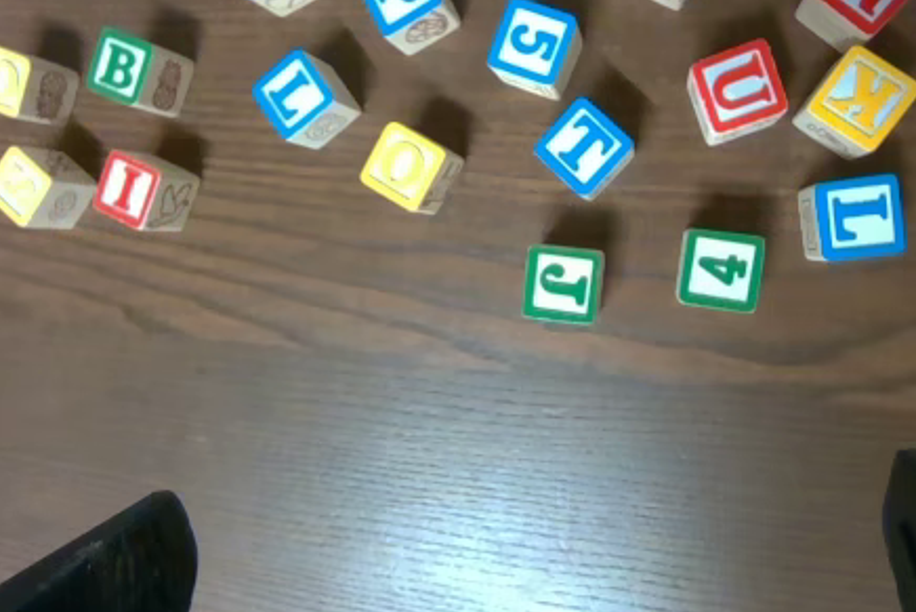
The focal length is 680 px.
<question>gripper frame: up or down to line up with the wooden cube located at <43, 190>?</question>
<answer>To aim directly at the wooden cube located at <43, 190>, the end effector must shift, in its own frame, down.</answer>
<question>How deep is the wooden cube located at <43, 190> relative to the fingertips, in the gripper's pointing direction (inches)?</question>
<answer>9.5 in more.</answer>
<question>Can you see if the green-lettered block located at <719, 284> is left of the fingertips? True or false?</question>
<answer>false</answer>
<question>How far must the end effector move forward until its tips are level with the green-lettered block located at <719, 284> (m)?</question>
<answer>The green-lettered block located at <719, 284> is 0.173 m ahead.</answer>
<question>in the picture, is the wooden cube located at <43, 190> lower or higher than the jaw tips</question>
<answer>The wooden cube located at <43, 190> is higher in the picture.</answer>
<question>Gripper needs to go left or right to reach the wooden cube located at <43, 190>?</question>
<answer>For the wooden cube located at <43, 190>, it's left.</answer>
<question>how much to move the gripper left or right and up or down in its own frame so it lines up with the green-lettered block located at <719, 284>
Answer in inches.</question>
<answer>The alignment correction needed for the green-lettered block located at <719, 284> in the end effector's frame is 3.1 in right and 1.7 in down.</answer>
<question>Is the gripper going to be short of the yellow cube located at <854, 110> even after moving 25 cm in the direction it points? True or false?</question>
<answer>false</answer>
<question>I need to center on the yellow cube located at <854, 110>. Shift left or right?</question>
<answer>It's right for the yellow cube located at <854, 110>.</answer>
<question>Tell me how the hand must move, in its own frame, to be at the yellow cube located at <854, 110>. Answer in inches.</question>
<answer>Measured from the fingertips in the gripper frame, the yellow cube located at <854, 110> lies 5.0 in right, 0.9 in up and 7.5 in forward.</answer>
